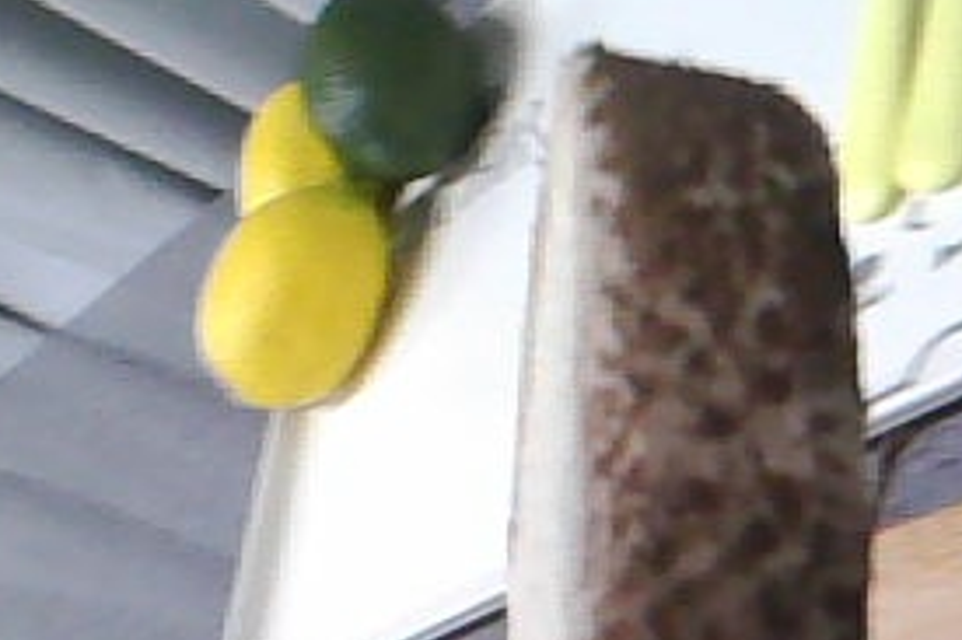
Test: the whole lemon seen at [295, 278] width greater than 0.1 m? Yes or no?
no
